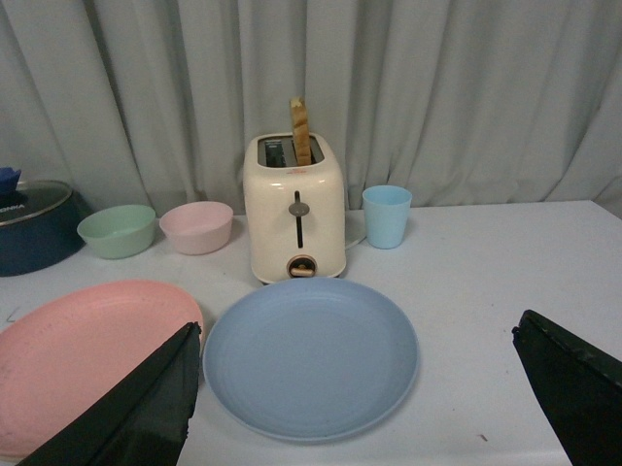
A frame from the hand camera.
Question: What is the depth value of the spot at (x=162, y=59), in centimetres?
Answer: 57.0 centimetres

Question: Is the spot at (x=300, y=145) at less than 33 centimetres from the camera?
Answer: no

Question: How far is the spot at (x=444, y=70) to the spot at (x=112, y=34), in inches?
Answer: 20.0 inches

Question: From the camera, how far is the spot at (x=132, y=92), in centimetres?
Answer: 61.2 centimetres

